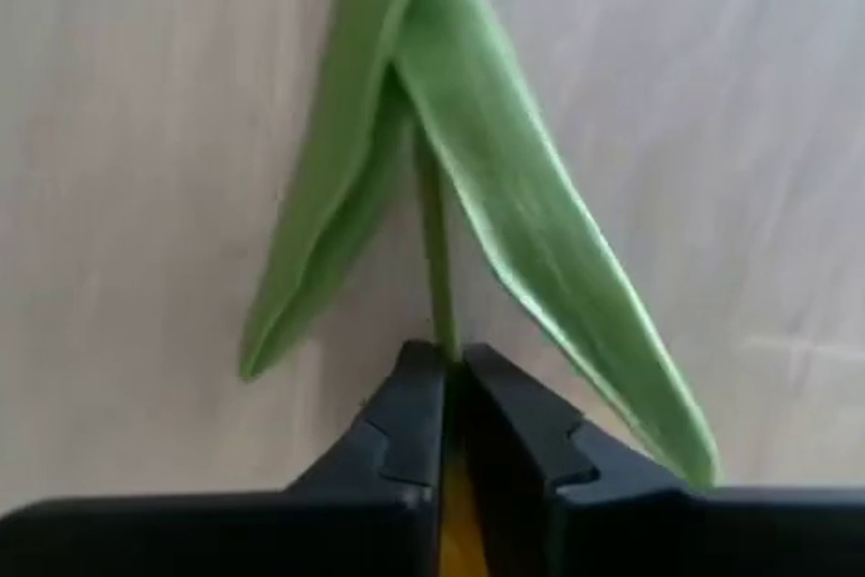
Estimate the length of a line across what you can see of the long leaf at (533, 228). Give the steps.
Actual size ≈ 1.7 cm
Edges: (485, 254), (581, 204)
Size in the image = √((581 − 485)² + (254 − 204)²) = 108 px
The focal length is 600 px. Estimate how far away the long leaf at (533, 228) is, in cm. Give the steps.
Distance from the camera = focal length × actual size / size in the image = 600 × 1.7 / 108 = 9.4 cm
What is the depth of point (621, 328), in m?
0.10
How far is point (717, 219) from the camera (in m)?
0.10
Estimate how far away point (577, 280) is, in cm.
9.6
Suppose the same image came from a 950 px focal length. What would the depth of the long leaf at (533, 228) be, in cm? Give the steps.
Distance from the camera = focal length × actual size / size in the image = 950 × 1.7 / 108 = 15.0 cm
